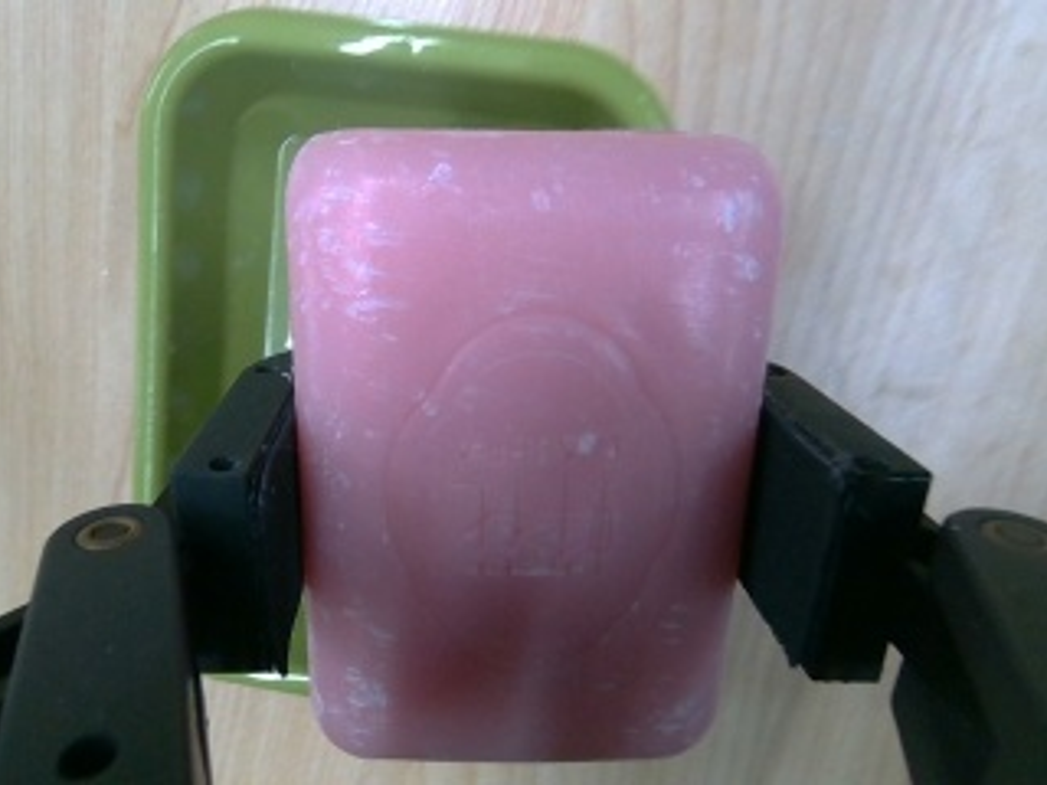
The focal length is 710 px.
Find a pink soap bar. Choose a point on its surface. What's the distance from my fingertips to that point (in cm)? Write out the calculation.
Where the fingertips would meet: pixel (502, 405), depth ≈ 11.2 cm
Pink soap bar: pixel (531, 269), depth ≈ 6.8 cm
Ahead = object depth - fingertip depth = 6.8 - 11.2 = -4.4 cm
Right of the fingertips ≈ -0.1 cm
Down from the fingertips ≈ -1.4 cm
Distance = √(ahead² + right² + down²) = √((-4.4)² + (-0.1)² + (-1.4)²) = 4.6 cm
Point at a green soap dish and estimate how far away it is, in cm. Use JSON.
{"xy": [273, 76], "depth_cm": 12.5}
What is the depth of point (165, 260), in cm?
12.4
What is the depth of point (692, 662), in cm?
8.0
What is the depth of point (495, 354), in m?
0.070
